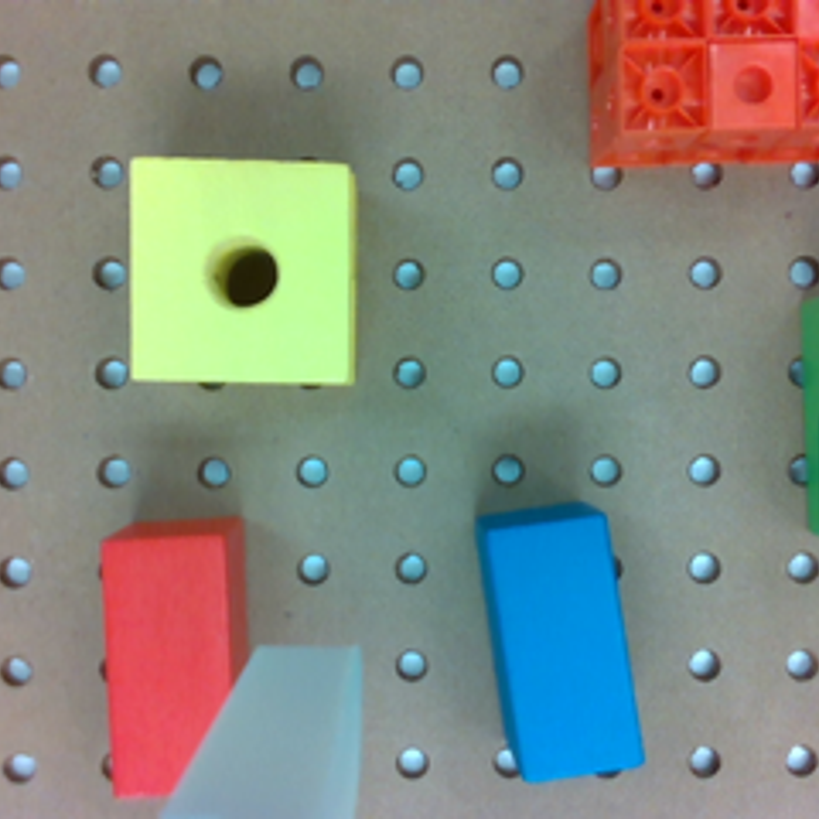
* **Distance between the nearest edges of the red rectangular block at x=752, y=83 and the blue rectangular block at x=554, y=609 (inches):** 3
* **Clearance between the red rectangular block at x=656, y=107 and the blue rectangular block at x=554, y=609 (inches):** 3
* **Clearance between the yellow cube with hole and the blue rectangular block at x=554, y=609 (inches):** 2
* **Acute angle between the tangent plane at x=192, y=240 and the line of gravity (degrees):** 89
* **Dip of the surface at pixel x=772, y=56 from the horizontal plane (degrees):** 4
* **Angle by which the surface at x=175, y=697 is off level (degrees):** 2
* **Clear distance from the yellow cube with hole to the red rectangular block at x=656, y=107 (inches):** 2
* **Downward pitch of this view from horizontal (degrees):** 88
